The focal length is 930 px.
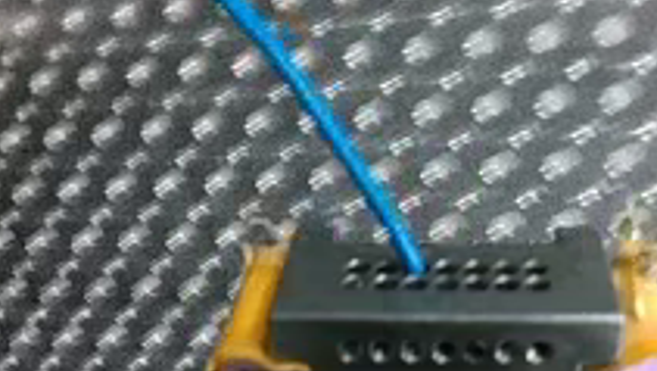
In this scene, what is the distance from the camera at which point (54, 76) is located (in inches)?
13.77

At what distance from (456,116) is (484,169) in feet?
0.06

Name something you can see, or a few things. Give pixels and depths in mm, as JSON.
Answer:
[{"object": "connector", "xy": [440, 300], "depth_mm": 115}]

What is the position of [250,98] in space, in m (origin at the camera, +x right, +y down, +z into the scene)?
(-0.026, -0.029, 0.324)

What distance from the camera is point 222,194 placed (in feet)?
1.11

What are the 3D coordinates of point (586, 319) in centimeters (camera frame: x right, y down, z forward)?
(3.1, 1.6, 10.9)

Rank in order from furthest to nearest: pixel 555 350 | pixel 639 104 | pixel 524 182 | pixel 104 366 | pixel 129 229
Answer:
pixel 104 366
pixel 129 229
pixel 524 182
pixel 639 104
pixel 555 350

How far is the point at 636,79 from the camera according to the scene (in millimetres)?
273

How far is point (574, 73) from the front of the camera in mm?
280

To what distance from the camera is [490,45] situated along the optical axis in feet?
0.94

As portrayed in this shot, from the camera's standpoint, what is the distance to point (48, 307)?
38.3cm

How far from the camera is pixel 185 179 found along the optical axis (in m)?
0.34

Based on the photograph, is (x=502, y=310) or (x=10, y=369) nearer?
(x=502, y=310)

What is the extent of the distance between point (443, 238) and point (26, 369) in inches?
7.52

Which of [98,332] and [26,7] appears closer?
[26,7]

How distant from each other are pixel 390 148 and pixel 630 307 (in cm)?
19.4

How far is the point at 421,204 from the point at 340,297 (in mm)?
195

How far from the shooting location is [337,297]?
0.12 m
